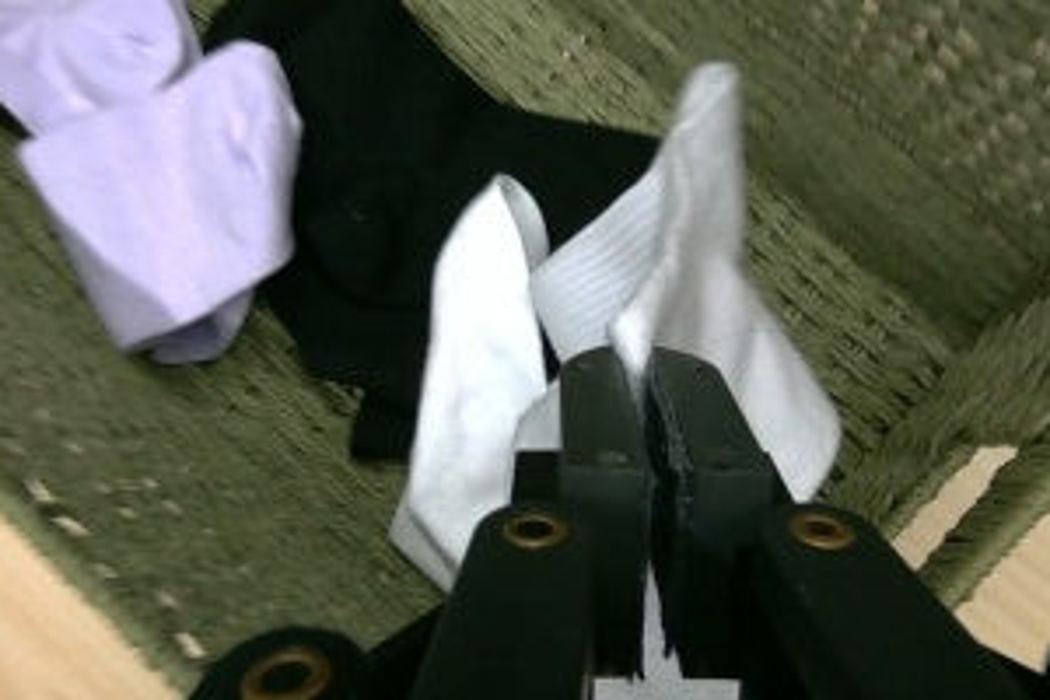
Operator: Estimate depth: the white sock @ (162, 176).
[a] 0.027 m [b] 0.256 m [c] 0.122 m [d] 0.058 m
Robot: b
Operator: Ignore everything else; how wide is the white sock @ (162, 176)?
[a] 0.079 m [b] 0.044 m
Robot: a
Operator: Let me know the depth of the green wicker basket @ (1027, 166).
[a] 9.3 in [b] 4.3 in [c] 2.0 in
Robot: a
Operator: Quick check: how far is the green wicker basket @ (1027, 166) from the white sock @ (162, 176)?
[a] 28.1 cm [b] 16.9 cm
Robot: a
